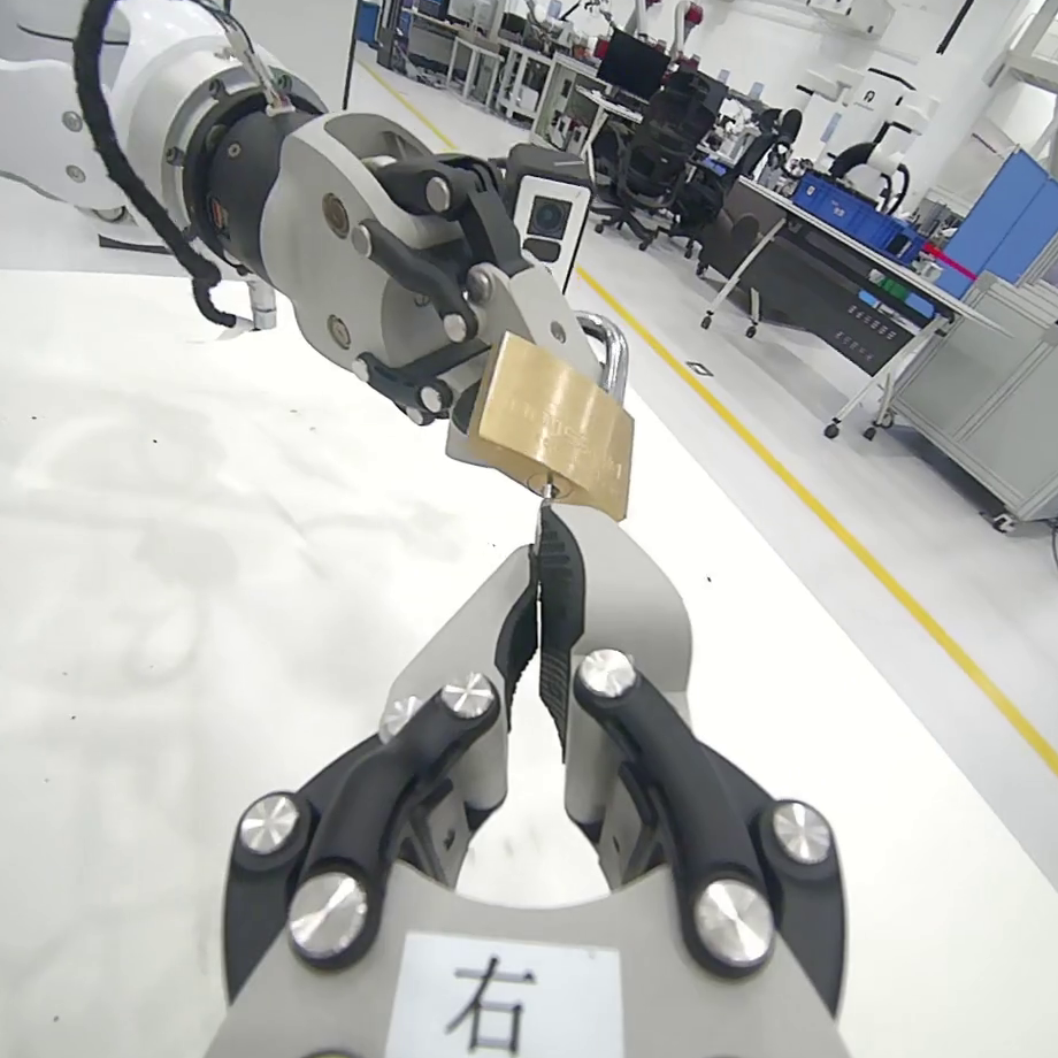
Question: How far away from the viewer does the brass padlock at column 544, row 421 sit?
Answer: Approx. 13.9 centimeters

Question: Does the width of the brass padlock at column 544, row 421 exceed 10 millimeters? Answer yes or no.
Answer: Yes

